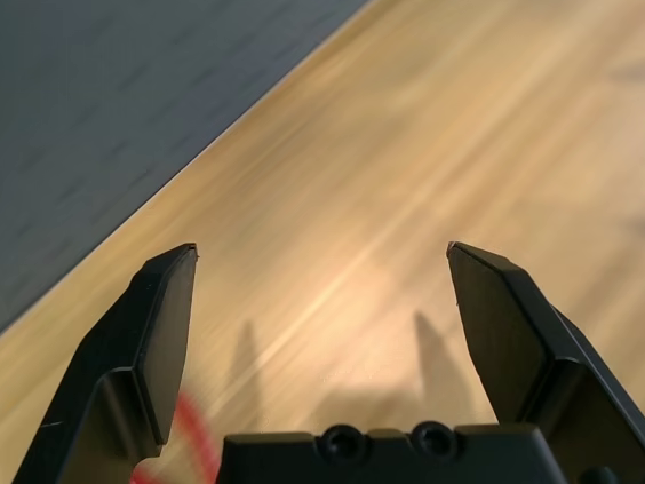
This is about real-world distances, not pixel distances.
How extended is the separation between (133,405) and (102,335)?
0.046 ft

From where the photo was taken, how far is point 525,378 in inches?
3.55

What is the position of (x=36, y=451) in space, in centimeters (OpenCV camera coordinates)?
(-4.0, 3.0, 6.1)

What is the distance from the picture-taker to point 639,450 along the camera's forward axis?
6.9 cm

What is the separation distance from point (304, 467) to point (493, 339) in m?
0.07

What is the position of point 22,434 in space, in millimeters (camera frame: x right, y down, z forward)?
(-150, 96, 217)

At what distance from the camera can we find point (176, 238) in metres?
0.25

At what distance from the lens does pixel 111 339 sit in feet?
0.26

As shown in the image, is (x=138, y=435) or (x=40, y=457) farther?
(x=138, y=435)

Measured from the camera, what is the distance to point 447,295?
22.3 cm

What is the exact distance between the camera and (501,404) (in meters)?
0.10

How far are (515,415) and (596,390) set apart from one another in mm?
21

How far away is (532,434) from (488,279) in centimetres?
5.3

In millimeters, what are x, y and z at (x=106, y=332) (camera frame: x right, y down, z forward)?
(-40, 17, 82)

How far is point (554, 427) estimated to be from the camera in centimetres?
8.8

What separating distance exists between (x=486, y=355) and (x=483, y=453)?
0.05 m

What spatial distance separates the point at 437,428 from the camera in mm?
62

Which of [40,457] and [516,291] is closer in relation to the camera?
[40,457]

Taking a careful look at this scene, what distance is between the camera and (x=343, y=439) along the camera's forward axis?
6.4cm

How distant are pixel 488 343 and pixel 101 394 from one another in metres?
0.09
